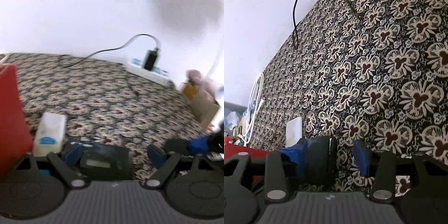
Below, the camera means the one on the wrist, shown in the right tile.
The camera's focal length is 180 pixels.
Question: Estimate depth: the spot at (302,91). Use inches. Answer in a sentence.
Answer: The camera sees the spot at (302,91) at a depth of 14.2 in.

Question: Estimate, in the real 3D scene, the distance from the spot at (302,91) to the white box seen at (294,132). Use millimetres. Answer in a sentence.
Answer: Measured in 3D, the distance from the spot at (302,91) to the white box seen at (294,132) is 92 mm.

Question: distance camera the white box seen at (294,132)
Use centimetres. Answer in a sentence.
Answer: The estimated depth of the white box seen at (294,132) from the camera is 31.3 cm.

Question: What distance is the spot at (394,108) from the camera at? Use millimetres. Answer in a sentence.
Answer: Along the camera's viewing axis, the spot at (394,108) is 180 mm out.

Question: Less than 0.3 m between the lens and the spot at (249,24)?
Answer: no

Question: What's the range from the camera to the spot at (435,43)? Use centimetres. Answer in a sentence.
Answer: Looking through the camera, the spot at (435,43) is about 15.3 cm away.

